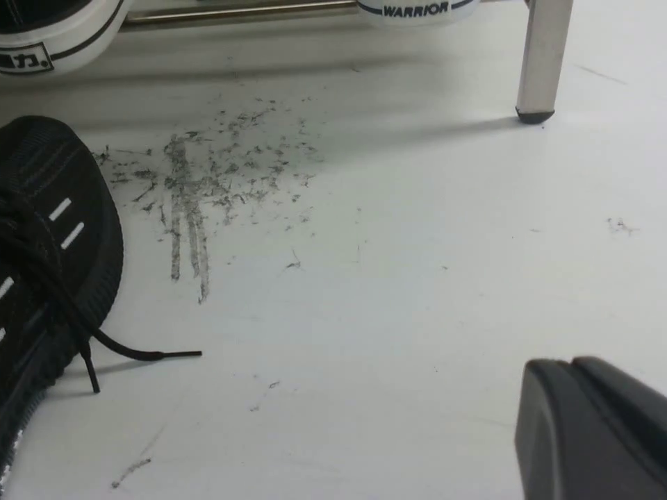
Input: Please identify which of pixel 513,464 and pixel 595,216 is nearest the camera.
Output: pixel 513,464
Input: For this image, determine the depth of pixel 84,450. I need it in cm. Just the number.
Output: 25.1
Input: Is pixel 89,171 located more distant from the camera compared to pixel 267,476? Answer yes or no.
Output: yes
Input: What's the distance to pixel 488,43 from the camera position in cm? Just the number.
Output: 47.5
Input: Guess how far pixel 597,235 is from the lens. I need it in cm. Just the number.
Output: 31.9
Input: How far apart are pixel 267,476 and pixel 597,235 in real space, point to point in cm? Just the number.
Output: 19.9
